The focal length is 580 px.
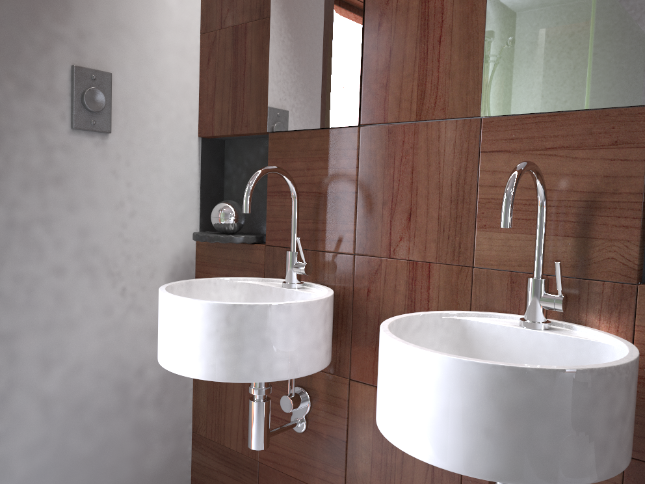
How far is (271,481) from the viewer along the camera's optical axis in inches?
65.1

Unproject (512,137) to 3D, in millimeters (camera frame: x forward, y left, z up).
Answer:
(1177, -387, 213)

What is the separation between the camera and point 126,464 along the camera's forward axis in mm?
1702

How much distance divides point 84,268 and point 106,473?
60cm

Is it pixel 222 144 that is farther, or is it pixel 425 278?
pixel 222 144

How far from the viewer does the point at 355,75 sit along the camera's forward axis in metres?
1.42

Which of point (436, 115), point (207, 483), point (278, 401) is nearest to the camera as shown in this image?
point (436, 115)

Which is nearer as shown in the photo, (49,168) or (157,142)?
(49,168)

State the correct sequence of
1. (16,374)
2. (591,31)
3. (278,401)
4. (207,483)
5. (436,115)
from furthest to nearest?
(207,483) > (278,401) > (16,374) > (436,115) > (591,31)

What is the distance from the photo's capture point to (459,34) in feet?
4.08

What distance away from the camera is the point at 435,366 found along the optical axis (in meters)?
0.84

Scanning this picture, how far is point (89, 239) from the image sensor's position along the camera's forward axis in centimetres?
156

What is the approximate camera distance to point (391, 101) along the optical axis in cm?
136

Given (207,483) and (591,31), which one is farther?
(207,483)

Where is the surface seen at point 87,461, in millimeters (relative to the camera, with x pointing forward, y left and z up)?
(1604, 656, -612)

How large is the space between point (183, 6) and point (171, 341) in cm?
106

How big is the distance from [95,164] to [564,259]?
120 centimetres

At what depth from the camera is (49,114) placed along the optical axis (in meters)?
1.46

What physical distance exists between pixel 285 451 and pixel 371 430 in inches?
12.5

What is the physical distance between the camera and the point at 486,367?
0.80m

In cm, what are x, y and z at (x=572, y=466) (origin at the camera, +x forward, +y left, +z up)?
(79, -34, -31)

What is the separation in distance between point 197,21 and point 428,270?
42.8 inches

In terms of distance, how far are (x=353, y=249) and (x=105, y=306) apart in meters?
0.72
